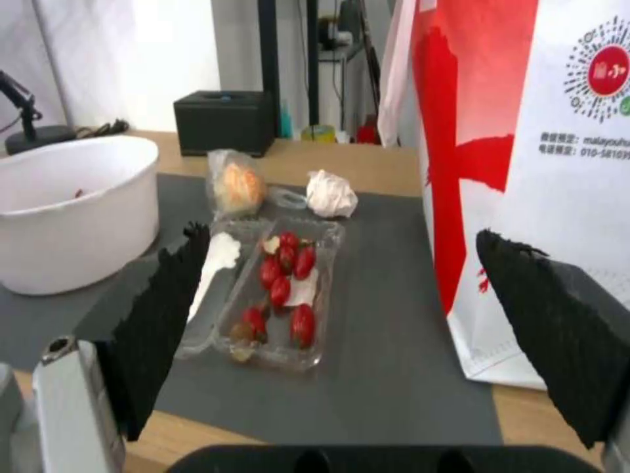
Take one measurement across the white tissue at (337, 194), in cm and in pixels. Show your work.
Real size: about 8.1 cm
Opposite edges: (306, 194), (355, 194)
Apparent size = 355 - 306 = 49 px
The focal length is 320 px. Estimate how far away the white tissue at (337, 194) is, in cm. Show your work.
Depth = focal length * real size / apparent size = 320 * 8.1 / 49 = 52.9 cm
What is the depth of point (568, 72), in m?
0.211
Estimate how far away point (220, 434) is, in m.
0.270
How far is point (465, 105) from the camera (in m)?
0.258
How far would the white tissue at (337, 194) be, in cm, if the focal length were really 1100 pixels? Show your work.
Depth = focal length * real size / apparent size = 1100 * 8.1 / 49 = 181.8 cm
